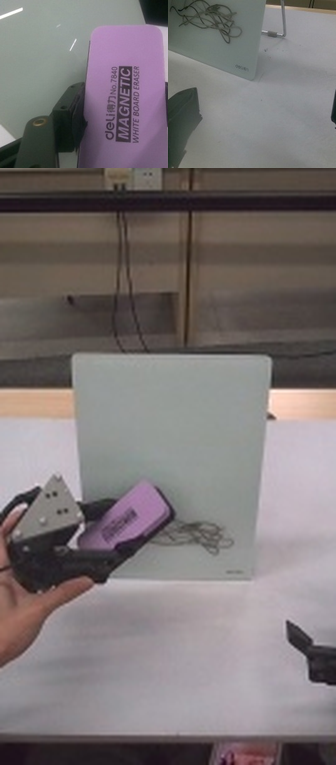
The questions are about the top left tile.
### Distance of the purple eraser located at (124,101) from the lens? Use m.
0.079

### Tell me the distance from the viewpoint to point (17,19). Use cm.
12.9

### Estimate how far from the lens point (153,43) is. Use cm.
8.4

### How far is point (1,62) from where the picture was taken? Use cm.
12.0

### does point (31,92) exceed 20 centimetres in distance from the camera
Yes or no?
No

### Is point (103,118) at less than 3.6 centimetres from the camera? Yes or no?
No

